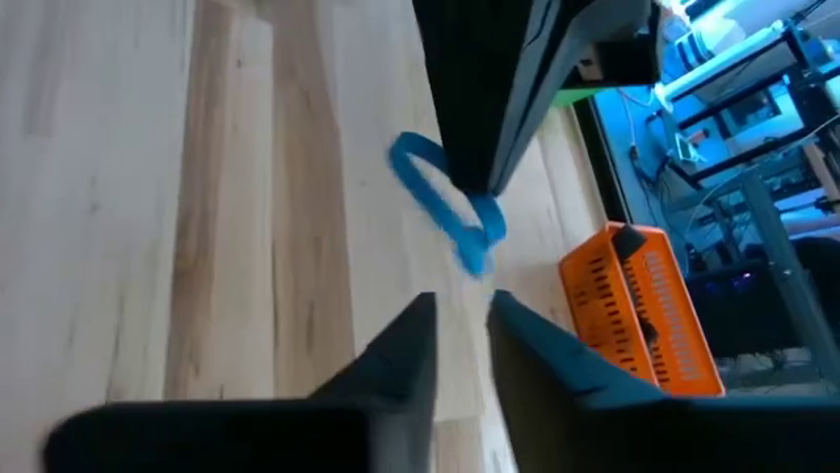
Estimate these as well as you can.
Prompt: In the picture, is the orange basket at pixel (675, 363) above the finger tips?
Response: No.

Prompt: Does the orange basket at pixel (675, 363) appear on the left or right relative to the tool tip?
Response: From what I can see, right.

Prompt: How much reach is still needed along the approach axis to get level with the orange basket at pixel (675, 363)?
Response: Estimated 0.218 metres.

